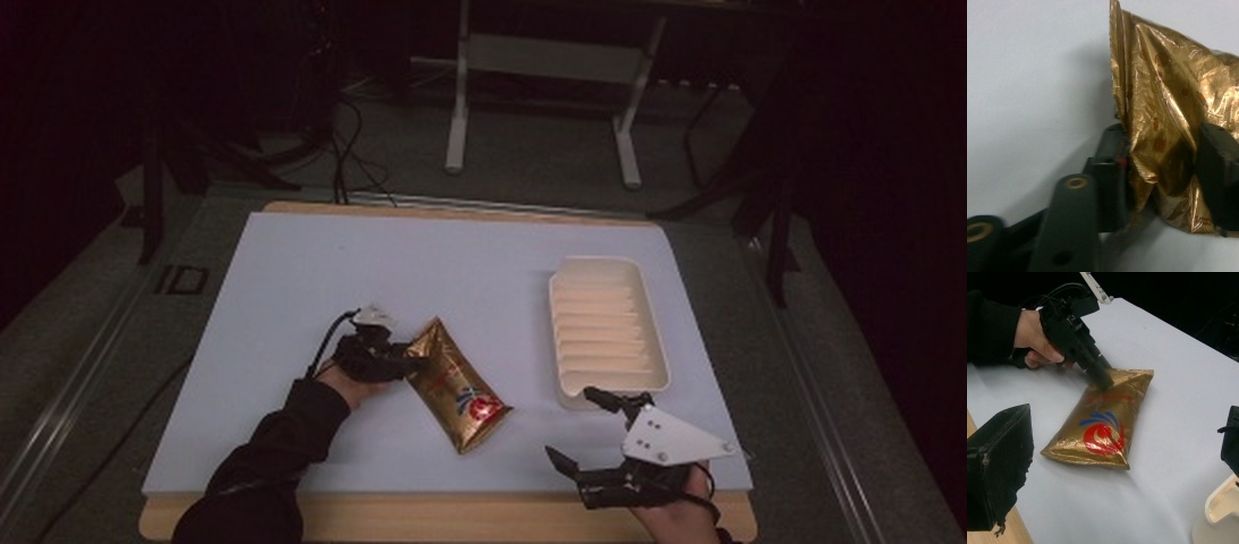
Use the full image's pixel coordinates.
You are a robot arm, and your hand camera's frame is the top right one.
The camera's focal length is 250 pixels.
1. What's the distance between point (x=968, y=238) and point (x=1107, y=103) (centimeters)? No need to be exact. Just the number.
8
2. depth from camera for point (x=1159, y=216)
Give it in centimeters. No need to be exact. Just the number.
9
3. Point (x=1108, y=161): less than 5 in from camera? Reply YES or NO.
YES
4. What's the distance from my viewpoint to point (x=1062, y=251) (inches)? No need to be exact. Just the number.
2
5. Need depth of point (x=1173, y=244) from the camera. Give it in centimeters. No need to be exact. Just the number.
10
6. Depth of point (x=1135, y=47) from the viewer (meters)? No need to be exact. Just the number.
0.09
